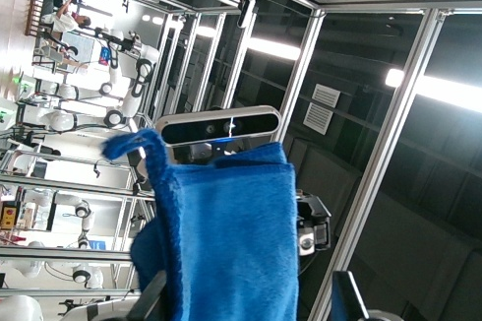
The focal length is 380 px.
1. Quick sanity check: is the towel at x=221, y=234 closer than 20 mm to the end effector tips? Write 1 for yes and 0 for no.
0
